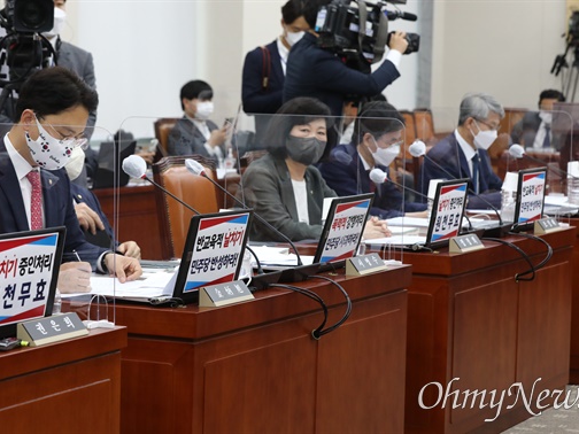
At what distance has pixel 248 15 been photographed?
49.8ft

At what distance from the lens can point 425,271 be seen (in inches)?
260

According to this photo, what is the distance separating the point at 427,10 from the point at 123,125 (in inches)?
645

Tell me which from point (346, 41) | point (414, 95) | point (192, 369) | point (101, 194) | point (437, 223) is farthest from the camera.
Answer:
point (414, 95)

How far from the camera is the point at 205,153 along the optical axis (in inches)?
236

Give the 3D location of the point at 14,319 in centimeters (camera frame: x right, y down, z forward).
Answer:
(-44, 17, 380)

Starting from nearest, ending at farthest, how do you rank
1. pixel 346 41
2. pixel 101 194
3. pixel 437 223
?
pixel 101 194, pixel 437 223, pixel 346 41

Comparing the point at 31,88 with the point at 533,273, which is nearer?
the point at 31,88

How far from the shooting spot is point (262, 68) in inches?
384

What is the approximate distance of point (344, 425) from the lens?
5.49m

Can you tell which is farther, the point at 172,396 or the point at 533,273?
the point at 533,273

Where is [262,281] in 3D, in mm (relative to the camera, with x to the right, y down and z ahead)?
(-58, 140, 5093)

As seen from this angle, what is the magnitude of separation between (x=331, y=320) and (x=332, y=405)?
0.64ft

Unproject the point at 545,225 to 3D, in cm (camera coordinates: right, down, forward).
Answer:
(85, 3, 789)

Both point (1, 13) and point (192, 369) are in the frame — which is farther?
point (1, 13)

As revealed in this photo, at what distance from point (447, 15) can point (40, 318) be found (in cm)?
1831

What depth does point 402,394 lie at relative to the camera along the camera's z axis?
20.1ft

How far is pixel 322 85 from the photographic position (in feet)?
27.6

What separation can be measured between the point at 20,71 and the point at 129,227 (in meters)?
2.39

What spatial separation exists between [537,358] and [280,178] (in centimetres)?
195

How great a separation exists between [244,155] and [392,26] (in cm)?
1280

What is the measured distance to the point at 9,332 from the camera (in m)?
3.79

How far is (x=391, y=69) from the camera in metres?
8.72
